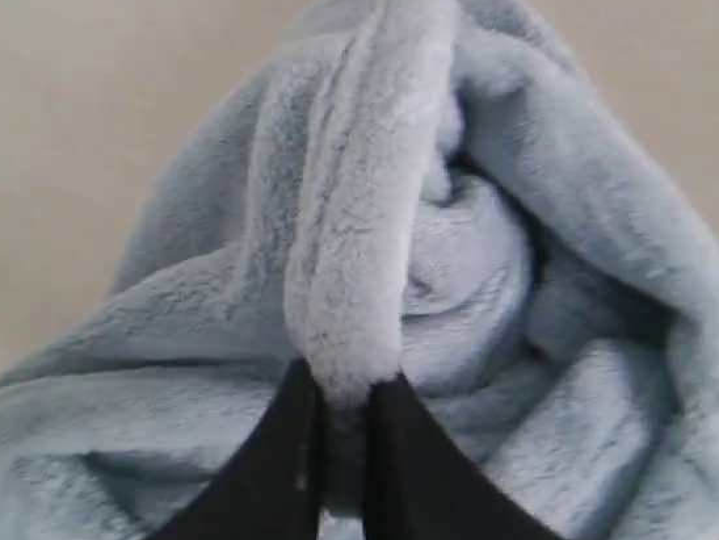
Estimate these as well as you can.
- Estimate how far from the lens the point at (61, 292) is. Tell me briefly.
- Depth: 383 mm.
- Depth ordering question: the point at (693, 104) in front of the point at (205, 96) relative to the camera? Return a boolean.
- True
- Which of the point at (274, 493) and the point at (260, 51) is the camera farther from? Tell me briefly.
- That's the point at (260, 51).
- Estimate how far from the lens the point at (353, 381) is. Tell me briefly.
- Estimated at 104 mm.
